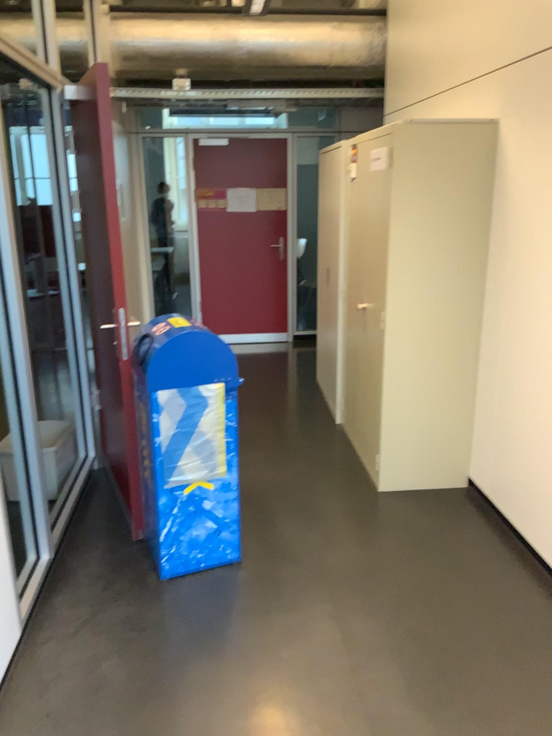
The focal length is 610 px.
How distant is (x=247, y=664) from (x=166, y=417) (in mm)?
955

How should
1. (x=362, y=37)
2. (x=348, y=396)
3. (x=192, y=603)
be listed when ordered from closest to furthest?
(x=192, y=603)
(x=348, y=396)
(x=362, y=37)

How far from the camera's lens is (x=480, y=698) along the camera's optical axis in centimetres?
200

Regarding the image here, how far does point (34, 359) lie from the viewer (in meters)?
3.36

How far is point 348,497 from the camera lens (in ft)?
10.9

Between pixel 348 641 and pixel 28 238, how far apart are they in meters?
2.56

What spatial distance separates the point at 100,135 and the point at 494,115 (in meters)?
1.82

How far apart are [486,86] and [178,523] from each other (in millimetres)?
2512

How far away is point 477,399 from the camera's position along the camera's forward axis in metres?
3.21

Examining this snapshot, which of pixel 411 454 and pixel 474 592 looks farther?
pixel 411 454

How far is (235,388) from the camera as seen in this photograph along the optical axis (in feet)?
11.6

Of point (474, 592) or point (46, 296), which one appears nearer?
point (474, 592)

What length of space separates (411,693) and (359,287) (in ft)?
7.20

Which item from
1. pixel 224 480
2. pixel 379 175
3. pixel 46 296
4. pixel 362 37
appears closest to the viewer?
pixel 224 480

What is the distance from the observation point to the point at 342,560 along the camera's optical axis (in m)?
2.75

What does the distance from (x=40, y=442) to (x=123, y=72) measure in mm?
3221

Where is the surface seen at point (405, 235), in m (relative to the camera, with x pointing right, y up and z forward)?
(0.65, 0.61, 3.04)

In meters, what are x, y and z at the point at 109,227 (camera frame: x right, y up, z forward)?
(-0.72, 0.57, 2.65)

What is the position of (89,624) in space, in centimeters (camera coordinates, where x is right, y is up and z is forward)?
(-71, -101, 235)

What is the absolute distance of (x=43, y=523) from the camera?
2.60m

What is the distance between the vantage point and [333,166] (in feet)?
14.2

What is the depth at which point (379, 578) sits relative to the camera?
262cm
